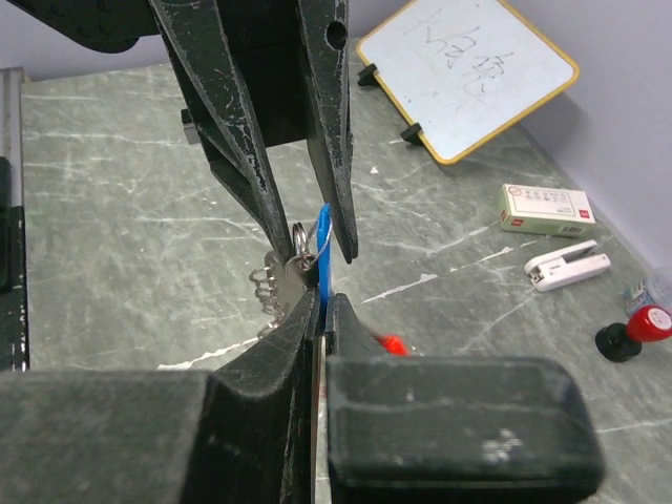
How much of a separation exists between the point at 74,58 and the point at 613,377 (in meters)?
0.85

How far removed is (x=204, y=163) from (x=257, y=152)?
0.44m

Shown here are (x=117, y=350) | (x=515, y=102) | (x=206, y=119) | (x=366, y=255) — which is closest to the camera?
(x=206, y=119)

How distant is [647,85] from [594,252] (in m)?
0.21

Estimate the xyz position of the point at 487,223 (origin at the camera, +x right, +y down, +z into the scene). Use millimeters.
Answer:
(192, -35, 551)

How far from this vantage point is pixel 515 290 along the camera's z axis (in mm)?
497

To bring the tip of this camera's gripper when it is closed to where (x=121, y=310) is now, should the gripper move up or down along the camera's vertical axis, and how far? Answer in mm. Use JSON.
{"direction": "down", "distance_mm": 47}

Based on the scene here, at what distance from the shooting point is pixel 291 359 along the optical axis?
8.2 centimetres

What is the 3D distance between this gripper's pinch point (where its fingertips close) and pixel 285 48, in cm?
10.1

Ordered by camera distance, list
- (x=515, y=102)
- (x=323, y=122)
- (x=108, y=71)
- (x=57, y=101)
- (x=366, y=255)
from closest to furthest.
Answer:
(x=323, y=122) → (x=366, y=255) → (x=515, y=102) → (x=57, y=101) → (x=108, y=71)

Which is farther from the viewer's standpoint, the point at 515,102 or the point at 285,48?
the point at 515,102

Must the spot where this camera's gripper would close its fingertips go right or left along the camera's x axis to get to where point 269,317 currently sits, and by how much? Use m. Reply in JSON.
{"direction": "left", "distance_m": 0.077}

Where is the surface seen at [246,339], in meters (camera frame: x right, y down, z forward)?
(-0.101, 0.094, 0.427)

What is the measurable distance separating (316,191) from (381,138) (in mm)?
149

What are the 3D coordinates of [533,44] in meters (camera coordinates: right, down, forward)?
(0.261, -0.281, 0.562)

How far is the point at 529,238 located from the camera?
1.785 feet

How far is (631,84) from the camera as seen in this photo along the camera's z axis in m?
0.52

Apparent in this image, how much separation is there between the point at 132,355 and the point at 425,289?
12.61 inches

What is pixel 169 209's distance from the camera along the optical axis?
509mm

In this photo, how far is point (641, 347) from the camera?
0.44 m

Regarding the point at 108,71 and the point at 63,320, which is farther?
the point at 108,71

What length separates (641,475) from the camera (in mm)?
396

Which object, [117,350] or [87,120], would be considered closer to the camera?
[117,350]

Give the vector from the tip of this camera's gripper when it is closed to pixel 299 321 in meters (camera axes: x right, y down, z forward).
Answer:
(-0.008, 0.002, -0.042)

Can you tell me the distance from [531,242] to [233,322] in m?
0.39

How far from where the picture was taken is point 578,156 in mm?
619

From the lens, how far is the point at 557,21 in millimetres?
588
